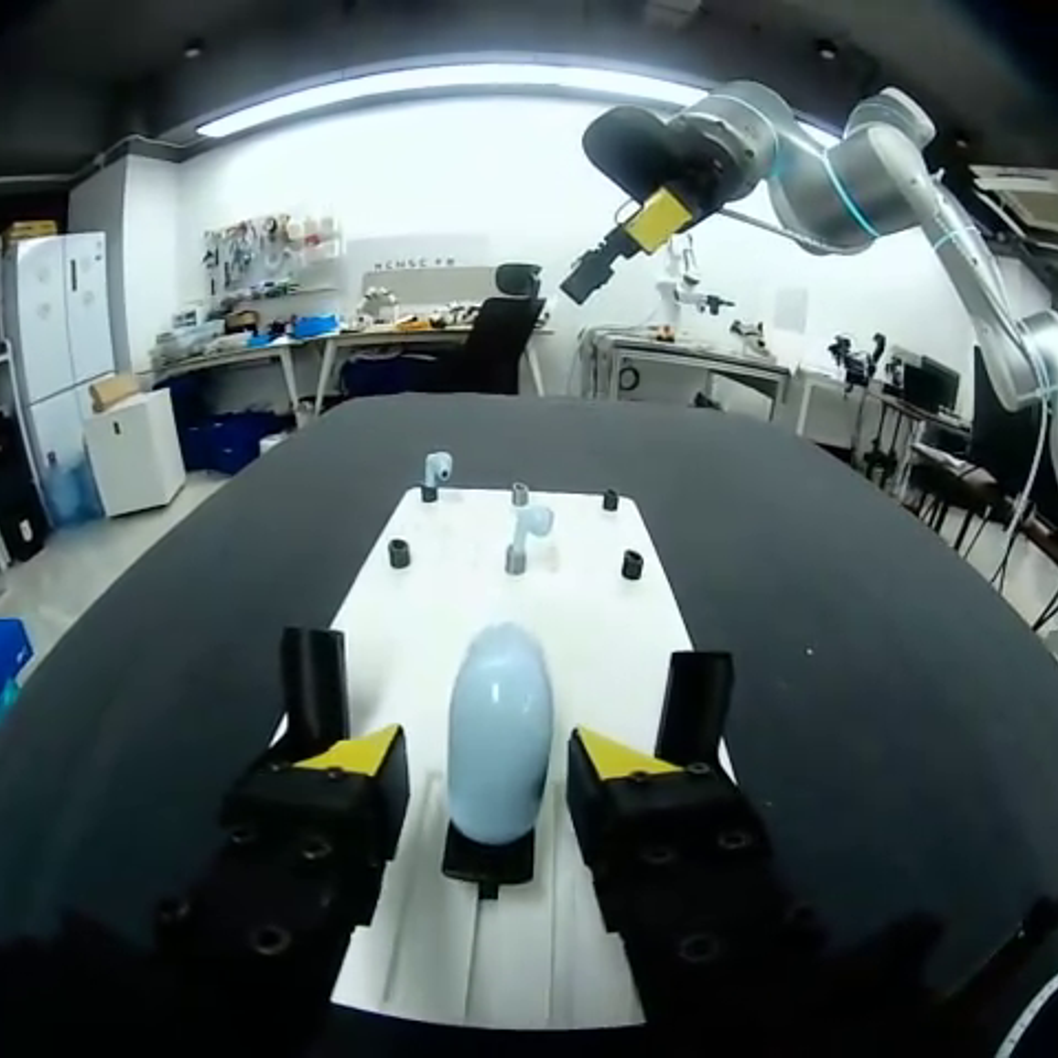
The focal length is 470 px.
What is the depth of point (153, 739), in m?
0.14
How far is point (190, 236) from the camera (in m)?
2.36
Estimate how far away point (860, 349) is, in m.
2.05
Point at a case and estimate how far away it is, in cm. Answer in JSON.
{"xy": [501, 728], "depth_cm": 9.5}
